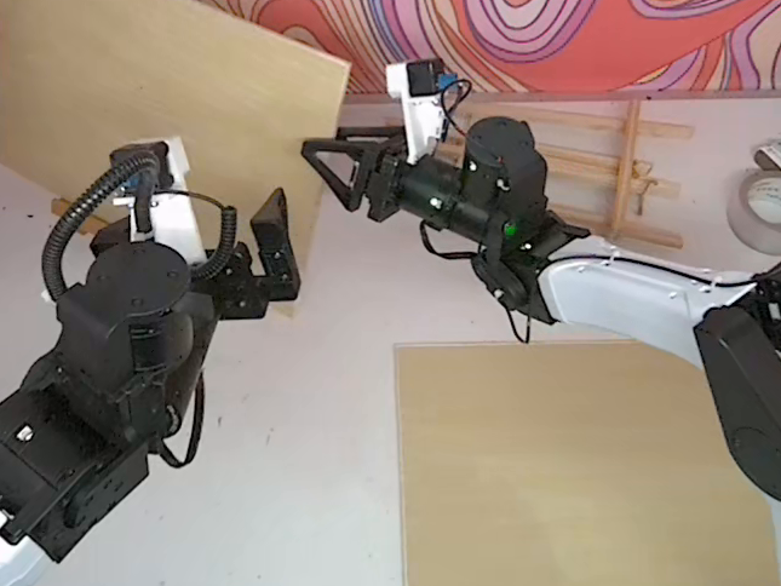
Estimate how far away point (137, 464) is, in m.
0.51
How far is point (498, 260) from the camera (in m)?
0.74
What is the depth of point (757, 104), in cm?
125.5
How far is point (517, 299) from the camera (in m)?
0.74
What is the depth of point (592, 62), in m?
1.23
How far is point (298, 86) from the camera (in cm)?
82.6
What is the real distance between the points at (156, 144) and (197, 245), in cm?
7.1
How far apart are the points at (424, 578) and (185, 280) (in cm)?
48.1
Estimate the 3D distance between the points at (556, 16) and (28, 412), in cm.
87.6
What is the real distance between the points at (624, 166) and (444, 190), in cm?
39.3
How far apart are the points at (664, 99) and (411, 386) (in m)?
0.59
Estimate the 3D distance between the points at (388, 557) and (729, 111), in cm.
77.4
